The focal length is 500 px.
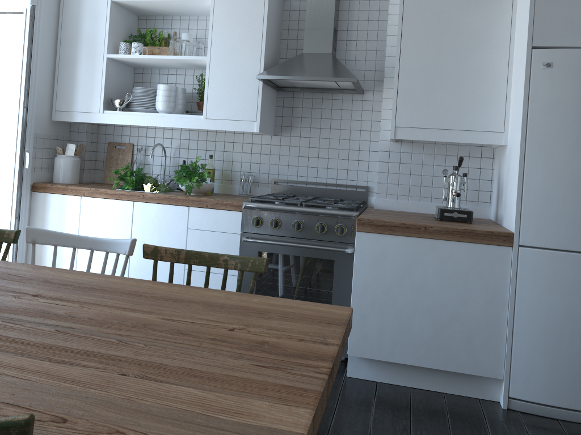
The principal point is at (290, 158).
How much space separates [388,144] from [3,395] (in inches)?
109

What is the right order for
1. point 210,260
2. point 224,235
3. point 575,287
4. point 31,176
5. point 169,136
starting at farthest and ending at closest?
1. point 169,136
2. point 31,176
3. point 224,235
4. point 575,287
5. point 210,260

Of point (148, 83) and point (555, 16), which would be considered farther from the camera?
point (148, 83)

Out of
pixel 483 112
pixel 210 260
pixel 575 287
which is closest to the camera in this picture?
pixel 210 260

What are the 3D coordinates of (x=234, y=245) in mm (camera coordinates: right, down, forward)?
(-355, 556, 3170)

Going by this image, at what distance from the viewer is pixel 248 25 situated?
10.9ft

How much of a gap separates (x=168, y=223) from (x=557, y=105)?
2368 millimetres

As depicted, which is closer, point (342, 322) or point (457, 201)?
point (342, 322)

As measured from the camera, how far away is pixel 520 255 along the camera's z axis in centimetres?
248

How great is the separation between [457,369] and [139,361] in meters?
2.00

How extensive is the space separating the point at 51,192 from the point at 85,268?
580 millimetres

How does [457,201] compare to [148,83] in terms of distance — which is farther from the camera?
[148,83]

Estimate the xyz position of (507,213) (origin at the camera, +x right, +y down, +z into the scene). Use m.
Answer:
(1.17, 0.30, 2.68)

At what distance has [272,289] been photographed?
117 inches

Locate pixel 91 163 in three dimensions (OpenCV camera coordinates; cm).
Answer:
(-157, 4, 392)

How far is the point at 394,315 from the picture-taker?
262 centimetres

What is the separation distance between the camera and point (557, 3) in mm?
2469

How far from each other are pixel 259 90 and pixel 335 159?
74 cm

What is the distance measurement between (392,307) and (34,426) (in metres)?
2.10

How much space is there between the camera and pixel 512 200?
259 cm

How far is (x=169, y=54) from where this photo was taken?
3477mm

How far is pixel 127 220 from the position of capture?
3.34 metres

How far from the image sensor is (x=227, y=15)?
3.35m
